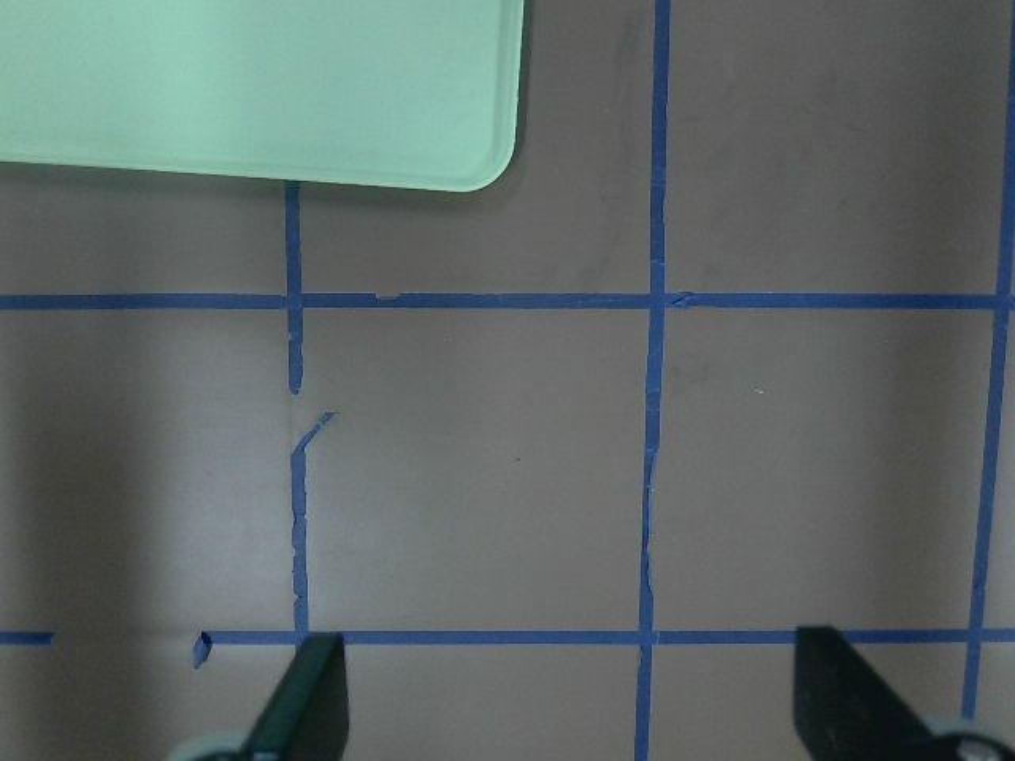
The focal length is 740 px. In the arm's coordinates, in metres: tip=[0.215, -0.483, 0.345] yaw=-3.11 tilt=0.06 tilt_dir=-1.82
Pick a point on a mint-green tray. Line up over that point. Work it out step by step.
Mint-green tray: pixel (329, 91)
Where the gripper would land: (525, 446)
Offset right in the image: about -0.119 m
Offset up in the image: about 0.233 m
Image right, in the arm's axes = (cos(yaw), sin(yaw)) = (cos(-3.11), sin(-3.11)) = (-1.000, -0.032)
Image up, in the arm's axes = (-sin(yaw), cos(yaw)) = (0.032, -1.000)
Move = offset right * image right + offset up * image up = -0.119 * (-1.000, -0.032) + 0.233 * (0.032, -1.000) = (0.126, -0.229) m
Goal = tip + move = (0.215, -0.483) + (0.126, -0.229) = (0.341, -0.712) m
Length of the move = sqrt(0.126^2 + (-0.229)^2) = 0.261 m
Already lined up (within 0.02 m)? 0.261 >= 0.02, so no
